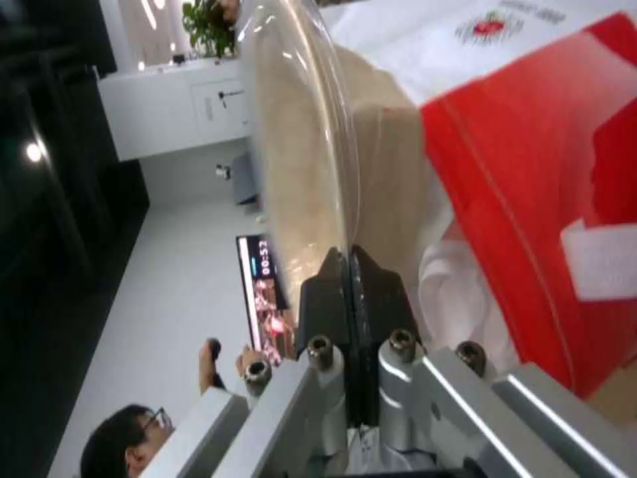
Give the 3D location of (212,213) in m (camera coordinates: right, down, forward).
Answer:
(-1.472, -0.299, 4.512)

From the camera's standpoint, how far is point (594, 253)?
0.451 ft

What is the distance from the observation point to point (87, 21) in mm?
3871

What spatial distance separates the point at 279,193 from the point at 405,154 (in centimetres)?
7.9

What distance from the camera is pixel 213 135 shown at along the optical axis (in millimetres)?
4332

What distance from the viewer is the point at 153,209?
462.5 centimetres

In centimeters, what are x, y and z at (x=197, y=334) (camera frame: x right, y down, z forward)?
(-119.8, 69.5, 319.8)

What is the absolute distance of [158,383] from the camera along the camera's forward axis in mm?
2868

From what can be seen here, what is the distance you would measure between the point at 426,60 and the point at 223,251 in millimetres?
3973

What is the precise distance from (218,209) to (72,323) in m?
1.991

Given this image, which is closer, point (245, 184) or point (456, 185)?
point (456, 185)

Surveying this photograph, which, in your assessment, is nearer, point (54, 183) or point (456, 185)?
point (456, 185)

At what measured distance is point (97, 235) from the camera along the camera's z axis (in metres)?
3.953

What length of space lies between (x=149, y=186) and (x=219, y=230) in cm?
126.7

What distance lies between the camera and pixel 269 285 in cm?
129.0

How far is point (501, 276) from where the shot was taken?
135mm

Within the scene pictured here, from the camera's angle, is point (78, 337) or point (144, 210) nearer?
point (78, 337)

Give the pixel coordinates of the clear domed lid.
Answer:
(312,126)
